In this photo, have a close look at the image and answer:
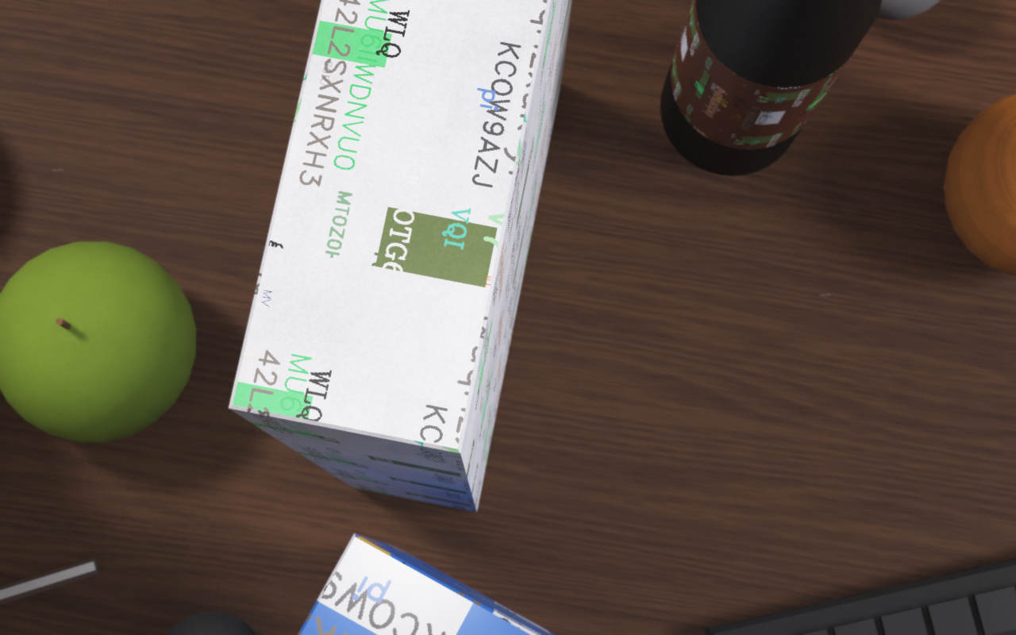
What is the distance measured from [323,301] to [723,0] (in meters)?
0.223

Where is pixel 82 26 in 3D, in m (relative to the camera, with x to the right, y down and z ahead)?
(-0.182, -0.124, 0.641)

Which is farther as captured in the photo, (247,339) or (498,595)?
(498,595)

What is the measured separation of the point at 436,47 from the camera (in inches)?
13.25

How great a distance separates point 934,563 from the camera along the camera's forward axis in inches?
23.82

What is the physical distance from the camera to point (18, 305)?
21.75 inches

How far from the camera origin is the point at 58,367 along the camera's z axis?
21.48 inches

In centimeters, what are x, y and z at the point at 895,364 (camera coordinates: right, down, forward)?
(16.0, 2.0, 61.9)

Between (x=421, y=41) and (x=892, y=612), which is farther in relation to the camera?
(x=892, y=612)

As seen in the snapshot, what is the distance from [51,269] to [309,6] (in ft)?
0.550

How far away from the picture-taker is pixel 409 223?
1.081ft

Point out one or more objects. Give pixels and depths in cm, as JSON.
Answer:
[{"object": "box", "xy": [403, 240], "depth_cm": 32.9}]

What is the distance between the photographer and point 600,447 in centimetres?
61.2

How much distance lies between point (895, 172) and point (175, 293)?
0.989 ft

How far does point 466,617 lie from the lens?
41.5 cm

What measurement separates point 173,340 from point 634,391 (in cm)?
18.7

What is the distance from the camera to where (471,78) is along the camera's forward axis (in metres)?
0.335

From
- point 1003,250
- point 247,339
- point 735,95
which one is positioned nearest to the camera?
point 247,339
